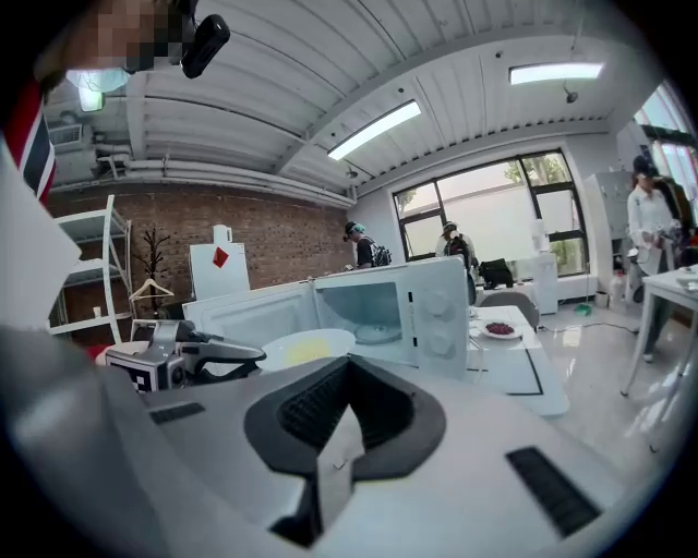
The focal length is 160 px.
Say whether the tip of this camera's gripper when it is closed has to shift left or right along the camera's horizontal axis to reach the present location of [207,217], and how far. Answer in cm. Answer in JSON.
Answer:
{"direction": "left", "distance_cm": 204.1}

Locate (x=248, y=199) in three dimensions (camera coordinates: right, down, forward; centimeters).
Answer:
(-167.1, -130.0, 231.0)

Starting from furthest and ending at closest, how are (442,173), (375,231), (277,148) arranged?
1. (375,231)
2. (442,173)
3. (277,148)

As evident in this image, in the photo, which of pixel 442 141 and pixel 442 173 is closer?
pixel 442 141

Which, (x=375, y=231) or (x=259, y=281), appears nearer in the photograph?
(x=259, y=281)

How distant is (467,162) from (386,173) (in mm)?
1578

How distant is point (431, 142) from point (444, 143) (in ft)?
0.78

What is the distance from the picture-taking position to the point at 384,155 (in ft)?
8.25

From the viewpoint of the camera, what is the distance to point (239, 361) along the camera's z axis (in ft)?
0.49

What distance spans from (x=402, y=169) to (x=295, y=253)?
2656 mm

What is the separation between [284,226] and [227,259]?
1.44 metres

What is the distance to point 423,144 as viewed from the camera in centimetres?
217.1

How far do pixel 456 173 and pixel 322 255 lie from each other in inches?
119.11

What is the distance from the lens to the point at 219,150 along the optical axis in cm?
161.0

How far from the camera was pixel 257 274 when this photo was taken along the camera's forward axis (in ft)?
7.68

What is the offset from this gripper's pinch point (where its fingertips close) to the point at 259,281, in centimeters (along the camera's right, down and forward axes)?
(-138.4, -0.3, 223.6)

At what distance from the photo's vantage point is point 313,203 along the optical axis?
328.0 centimetres

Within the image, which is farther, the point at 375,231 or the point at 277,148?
the point at 375,231

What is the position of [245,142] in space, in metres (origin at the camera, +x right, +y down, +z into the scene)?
(-1.432, -1.893, 1.655)

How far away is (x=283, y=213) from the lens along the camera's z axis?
2754 mm

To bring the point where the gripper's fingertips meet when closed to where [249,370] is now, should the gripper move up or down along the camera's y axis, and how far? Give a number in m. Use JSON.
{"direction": "down", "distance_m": 0.052}

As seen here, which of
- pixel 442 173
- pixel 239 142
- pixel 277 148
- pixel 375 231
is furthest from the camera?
pixel 375 231

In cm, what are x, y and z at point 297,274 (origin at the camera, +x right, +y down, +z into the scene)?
(-92.5, -7.8, 283.4)

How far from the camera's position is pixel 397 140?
2105mm

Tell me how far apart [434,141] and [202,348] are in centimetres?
342.6

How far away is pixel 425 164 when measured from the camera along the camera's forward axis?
2.49 m

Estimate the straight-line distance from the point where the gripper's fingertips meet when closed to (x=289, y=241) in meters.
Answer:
2.97
